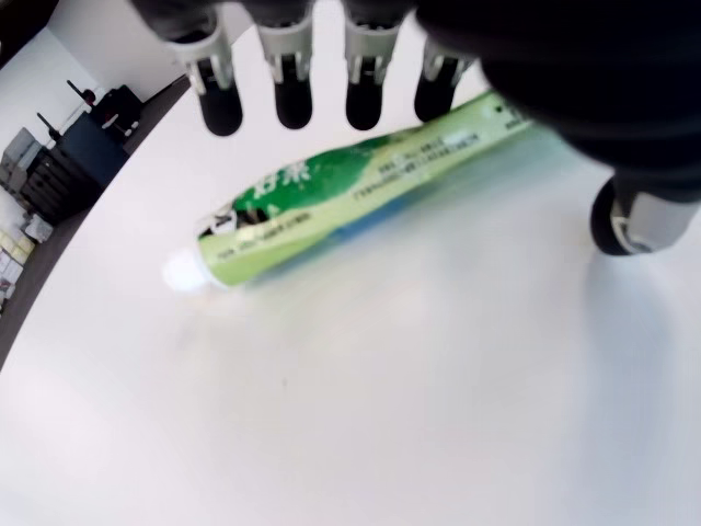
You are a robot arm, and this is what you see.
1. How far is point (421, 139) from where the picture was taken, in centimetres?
Its depth is about 14.4 cm.
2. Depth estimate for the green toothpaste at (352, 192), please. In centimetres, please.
Around 15.1 cm.
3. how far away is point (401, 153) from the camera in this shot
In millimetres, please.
That's 146 mm.
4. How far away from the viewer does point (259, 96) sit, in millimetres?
Approximately 347 mm.
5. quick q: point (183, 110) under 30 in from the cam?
Yes
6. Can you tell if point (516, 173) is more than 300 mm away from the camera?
No
